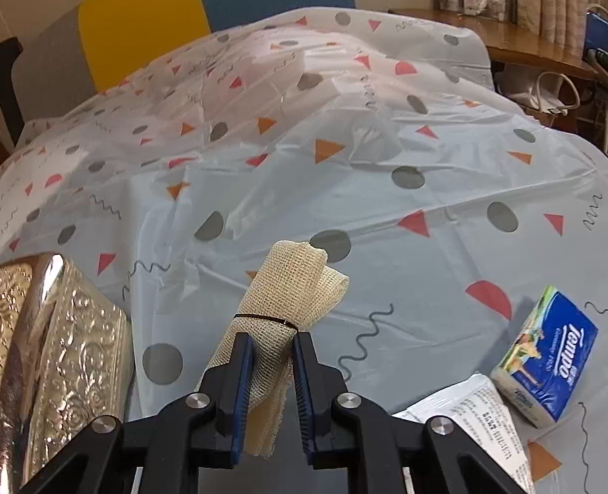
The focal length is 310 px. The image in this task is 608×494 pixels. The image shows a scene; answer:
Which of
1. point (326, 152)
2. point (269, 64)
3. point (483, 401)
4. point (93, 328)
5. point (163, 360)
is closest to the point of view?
point (483, 401)

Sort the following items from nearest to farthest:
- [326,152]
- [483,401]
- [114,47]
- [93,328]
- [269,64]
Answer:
1. [483,401]
2. [93,328]
3. [326,152]
4. [269,64]
5. [114,47]

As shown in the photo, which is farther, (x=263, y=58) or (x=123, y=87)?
(x=123, y=87)

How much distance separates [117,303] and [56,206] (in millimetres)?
259

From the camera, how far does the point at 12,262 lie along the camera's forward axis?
0.412 feet

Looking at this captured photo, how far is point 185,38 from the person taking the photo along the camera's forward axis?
62.4 cm

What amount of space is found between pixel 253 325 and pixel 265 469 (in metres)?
0.092

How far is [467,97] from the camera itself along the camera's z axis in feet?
1.202

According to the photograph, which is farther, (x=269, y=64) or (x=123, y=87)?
(x=123, y=87)

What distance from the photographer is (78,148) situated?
426 mm

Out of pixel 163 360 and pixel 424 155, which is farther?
pixel 424 155

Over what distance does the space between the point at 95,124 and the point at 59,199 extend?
0.242 m

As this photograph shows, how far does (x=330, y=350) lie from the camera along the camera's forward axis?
18.1 centimetres

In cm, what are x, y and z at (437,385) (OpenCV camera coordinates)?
(8.0, 7.9, 15.5)

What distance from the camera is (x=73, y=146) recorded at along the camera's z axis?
0.430m

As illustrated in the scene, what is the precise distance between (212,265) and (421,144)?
23.5cm

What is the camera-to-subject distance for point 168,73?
0.582m

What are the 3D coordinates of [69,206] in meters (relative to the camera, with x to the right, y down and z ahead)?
(-0.316, -0.059, 0.327)

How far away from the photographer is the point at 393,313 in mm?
190

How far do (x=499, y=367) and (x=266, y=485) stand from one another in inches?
5.56

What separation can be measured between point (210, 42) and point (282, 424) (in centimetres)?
69.2

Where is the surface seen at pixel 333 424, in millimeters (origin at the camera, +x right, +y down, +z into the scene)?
(9, 46, 71)

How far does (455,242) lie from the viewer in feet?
0.705
